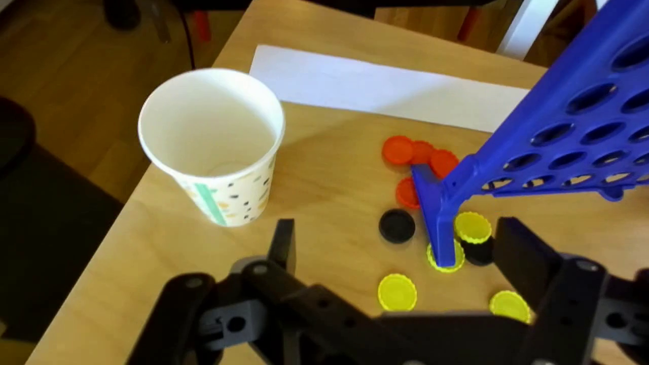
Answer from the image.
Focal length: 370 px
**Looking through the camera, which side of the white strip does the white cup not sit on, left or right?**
Right.

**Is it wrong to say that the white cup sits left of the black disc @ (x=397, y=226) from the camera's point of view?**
No.

